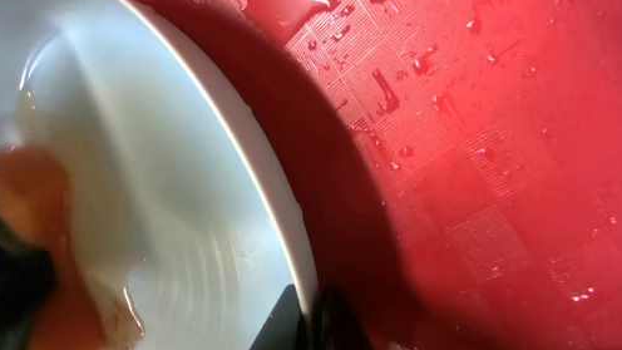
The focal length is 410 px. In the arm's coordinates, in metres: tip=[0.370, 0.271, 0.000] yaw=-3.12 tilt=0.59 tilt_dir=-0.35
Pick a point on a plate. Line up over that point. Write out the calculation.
Plate: pixel (83, 80)
Where the gripper would land: (323, 292)
Offset right in the image ≈ -0.090 m
Offset up in the image ≈ 0.049 m
Image right, in the arm's axes = (cos(yaw), sin(yaw)) = (cos(-3.12), sin(-3.12)) = (-1.000, -0.022)
Image up, in the arm's axes = (-sin(yaw), cos(yaw)) = (0.022, -1.000)
Move = offset right · image right + offset up · image up = -0.090 · (-1.000, -0.022) + 0.049 · (0.022, -1.000) = (0.091, -0.047) m
Goal = tip + move = (0.370, 0.271) + (0.091, -0.047) = (0.461, 0.224) m
Length of the move = √(0.091² + (-0.047)²) = 0.102 m
Lined up before the move (within 0.02 m)? 0.102 ≥ 0.02, so no
